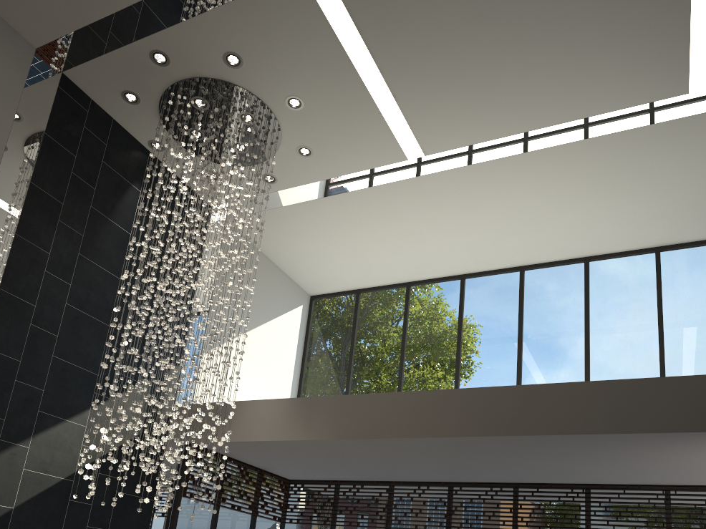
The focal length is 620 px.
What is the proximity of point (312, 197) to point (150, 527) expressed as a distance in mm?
4434

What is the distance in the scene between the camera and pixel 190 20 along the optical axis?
6111mm

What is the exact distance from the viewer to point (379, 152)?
24.0ft

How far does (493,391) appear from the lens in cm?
583

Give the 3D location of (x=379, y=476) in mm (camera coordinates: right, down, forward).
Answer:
(362, 2809, 7940)

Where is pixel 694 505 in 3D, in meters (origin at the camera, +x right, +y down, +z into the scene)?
(3.82, 2.62, 6.44)

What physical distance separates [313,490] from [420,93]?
5.45 m

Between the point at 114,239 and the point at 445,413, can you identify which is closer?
the point at 445,413

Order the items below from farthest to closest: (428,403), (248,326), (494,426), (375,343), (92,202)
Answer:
(375,343) > (248,326) > (92,202) > (428,403) > (494,426)

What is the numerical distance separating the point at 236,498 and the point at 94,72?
5118 mm

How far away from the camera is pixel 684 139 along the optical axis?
6647mm

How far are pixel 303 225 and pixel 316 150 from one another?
1.54m

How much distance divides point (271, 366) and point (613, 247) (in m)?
5.03

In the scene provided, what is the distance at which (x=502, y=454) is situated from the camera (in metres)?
6.20

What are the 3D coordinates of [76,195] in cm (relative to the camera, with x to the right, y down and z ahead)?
(-280, -67, 663)

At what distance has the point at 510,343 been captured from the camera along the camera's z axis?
27.9 ft

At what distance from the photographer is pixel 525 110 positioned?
6.56 meters

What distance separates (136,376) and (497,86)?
4750 mm

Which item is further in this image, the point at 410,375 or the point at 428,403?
the point at 410,375

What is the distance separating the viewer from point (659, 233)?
8016 mm

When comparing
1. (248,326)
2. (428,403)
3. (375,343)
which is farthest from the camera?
(375,343)

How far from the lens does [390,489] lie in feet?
26.7

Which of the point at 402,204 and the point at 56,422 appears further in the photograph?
the point at 402,204
